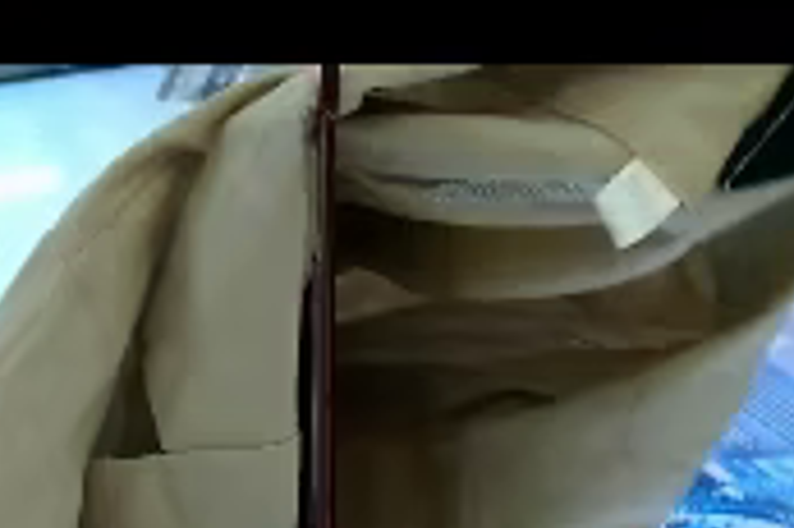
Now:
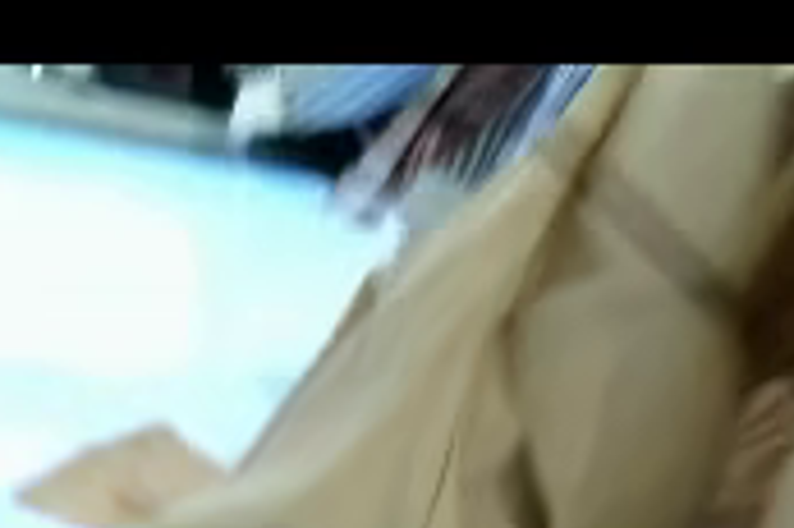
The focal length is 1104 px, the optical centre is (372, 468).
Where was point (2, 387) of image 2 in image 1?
out of view
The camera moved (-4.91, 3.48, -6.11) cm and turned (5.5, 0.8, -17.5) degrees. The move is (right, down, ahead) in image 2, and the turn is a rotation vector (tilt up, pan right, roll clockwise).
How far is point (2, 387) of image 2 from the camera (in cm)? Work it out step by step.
Match in image 1: out of view, so can't triangulate
Depth ≈ 55.3 cm
